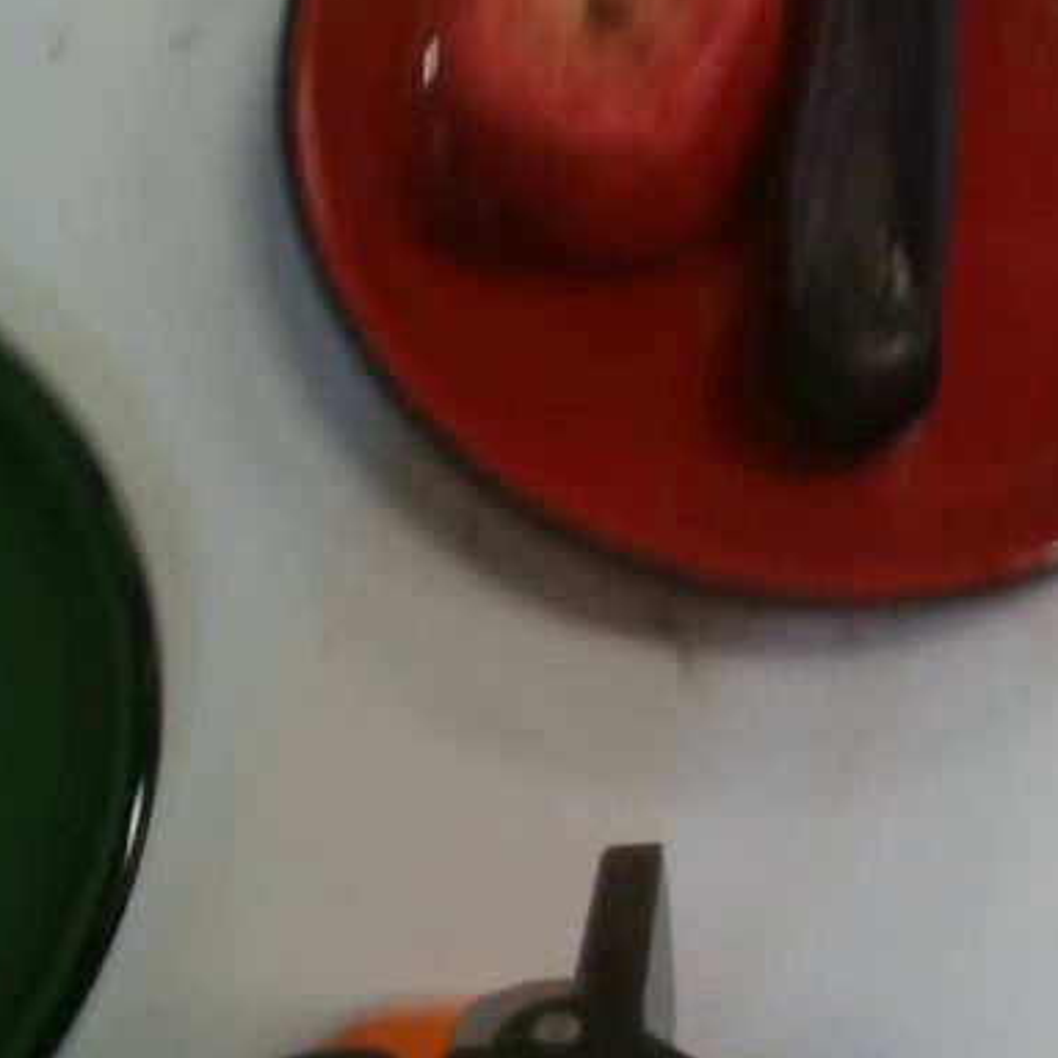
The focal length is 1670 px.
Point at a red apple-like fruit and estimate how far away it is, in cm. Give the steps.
Location: (606, 59)
Opposite edges: (440, 99), (772, 99)
Apparent size = 772 - 440 = 332 px
True size ≈ 7.2 cm
Depth = focal length × true size / apparent size = 1670 × 7.2 / 332 = 36.2 cm
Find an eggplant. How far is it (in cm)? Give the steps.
Location: (871, 180)
Opposite edges: (791, 184), (951, 197)
Apparent size = √((951 - 791)² + (197 - 184)²) = 161 px
True size ≈ 3.4 cm
Depth = focal length × true size / apparent size = 1670 × 3.4 / 161 = 35.3 cm
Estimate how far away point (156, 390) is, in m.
0.380
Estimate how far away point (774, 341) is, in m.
0.355
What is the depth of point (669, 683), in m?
0.365
